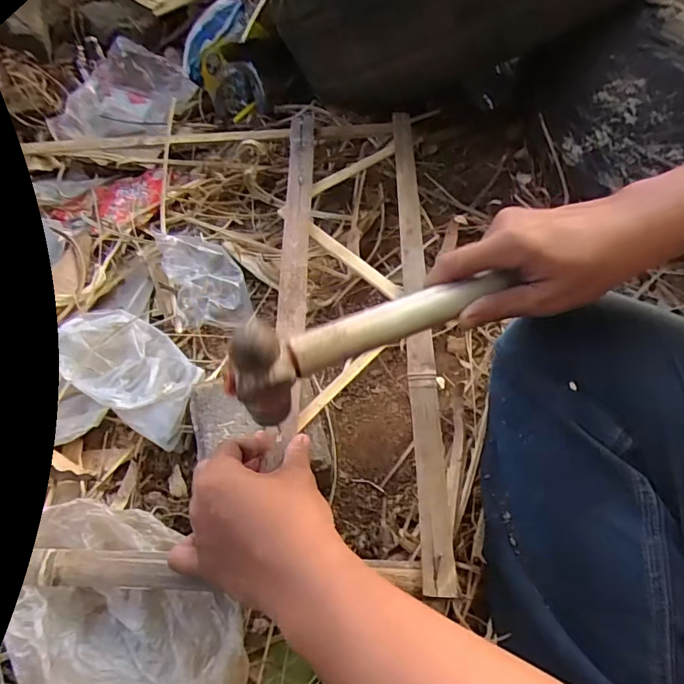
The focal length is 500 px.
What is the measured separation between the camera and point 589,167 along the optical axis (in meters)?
0.562

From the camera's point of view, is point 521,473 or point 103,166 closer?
point 521,473

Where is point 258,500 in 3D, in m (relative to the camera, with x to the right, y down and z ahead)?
(-0.048, 0.091, 0.287)

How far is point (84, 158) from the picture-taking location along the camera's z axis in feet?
2.209

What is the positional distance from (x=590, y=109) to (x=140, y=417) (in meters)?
0.549

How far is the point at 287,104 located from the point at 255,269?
0.307m

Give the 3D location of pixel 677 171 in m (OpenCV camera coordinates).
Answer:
(0.211, -0.107, 0.315)

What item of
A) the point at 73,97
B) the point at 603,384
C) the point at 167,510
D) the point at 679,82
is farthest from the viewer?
the point at 73,97

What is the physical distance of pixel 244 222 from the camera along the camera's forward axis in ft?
1.985

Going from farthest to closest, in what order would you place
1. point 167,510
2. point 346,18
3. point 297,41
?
1. point 297,41
2. point 346,18
3. point 167,510

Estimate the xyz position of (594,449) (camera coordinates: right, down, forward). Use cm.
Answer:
(15.9, 6.7, 31.5)

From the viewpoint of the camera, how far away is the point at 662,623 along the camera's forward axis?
29.2 cm

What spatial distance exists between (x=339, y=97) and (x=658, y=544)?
0.673m

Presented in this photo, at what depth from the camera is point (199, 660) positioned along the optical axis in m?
0.326

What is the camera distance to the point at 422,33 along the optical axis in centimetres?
51.6

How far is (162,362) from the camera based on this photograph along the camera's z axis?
45.8 cm

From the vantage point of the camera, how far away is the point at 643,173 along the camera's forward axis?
20.04 inches

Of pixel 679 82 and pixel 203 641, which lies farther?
pixel 679 82

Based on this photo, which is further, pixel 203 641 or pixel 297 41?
pixel 297 41

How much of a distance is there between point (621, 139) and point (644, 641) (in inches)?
17.85

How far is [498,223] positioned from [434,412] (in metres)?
0.150

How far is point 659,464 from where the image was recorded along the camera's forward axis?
1.027 feet

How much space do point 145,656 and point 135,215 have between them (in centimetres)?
44.9
